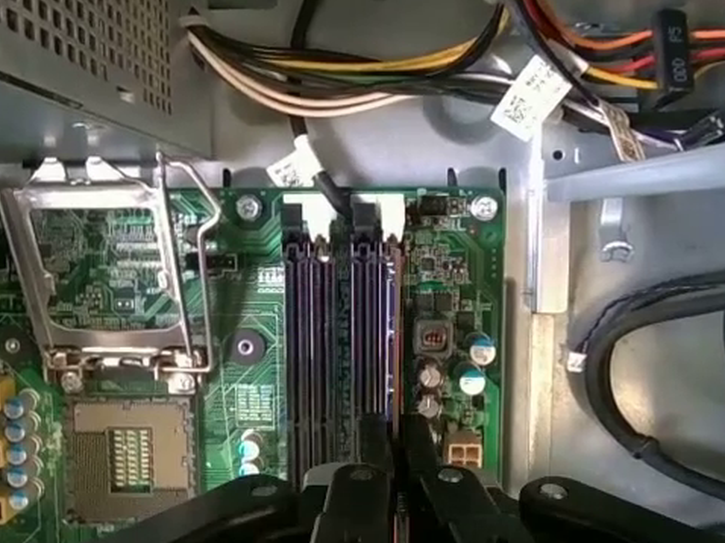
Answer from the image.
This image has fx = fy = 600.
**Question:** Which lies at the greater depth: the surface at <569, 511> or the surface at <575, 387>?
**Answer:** The surface at <575, 387> is the more distant one.

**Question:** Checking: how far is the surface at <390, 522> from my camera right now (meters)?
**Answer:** Looks like 0.103 metres.

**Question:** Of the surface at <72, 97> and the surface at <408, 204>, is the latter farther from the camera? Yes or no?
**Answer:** yes

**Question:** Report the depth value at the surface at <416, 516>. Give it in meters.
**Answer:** The depth is 0.121 metres.

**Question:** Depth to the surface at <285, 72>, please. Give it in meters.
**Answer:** Depth: 0.174 metres.

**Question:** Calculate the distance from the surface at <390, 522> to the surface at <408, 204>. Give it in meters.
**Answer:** Around 0.102 metres.

